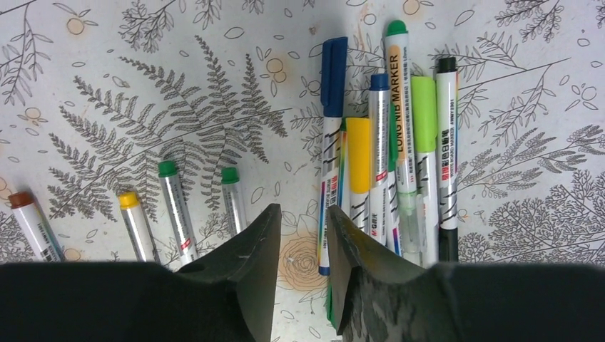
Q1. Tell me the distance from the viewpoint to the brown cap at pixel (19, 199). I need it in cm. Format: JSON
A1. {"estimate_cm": 18.3}

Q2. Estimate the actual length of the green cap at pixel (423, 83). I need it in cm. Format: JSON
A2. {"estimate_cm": 4.1}

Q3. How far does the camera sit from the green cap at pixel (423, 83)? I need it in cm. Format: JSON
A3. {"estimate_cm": 16.2}

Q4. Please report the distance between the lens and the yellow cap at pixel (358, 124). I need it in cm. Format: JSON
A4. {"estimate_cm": 15.8}

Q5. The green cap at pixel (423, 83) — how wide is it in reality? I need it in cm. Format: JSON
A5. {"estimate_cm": 1.2}

